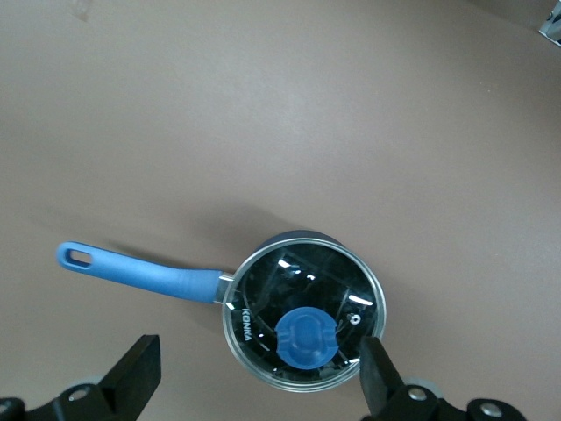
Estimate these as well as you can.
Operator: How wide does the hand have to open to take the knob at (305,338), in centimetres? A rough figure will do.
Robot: 6 cm
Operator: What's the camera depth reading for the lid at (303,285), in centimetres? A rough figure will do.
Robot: 36 cm
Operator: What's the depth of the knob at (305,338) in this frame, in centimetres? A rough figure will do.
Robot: 32 cm
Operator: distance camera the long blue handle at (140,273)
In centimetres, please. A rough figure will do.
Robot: 35 cm
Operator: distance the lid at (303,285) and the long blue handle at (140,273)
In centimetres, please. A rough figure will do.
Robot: 17 cm
